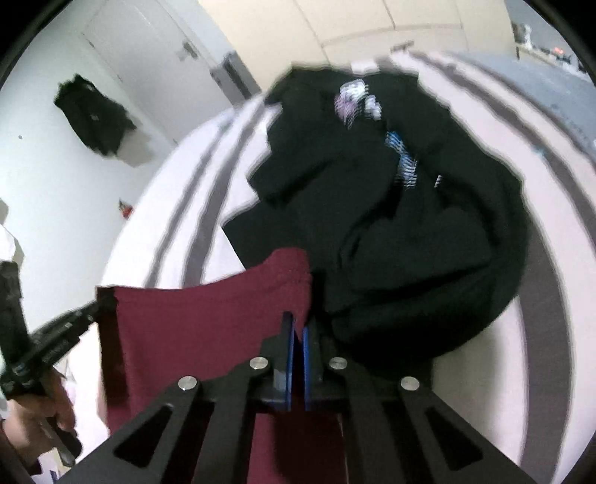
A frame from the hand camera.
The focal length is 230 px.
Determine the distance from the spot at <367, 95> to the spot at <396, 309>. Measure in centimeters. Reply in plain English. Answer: Measured in 3D, the distance from the spot at <367, 95> to the spot at <396, 309> is 21.6 centimeters.
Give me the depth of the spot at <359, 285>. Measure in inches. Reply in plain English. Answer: Relative to the camera, the spot at <359, 285> sits at a depth of 4.3 inches.
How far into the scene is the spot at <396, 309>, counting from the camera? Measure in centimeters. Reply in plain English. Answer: The spot at <396, 309> sits 9.9 centimeters from the camera.
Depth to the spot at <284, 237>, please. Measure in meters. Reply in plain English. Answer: Seen from the camera, the spot at <284, 237> lies at a depth of 0.190 meters.
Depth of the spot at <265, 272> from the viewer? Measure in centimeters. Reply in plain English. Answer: The spot at <265, 272> is at a depth of 15.6 centimeters.
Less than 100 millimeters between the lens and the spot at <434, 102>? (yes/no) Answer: no
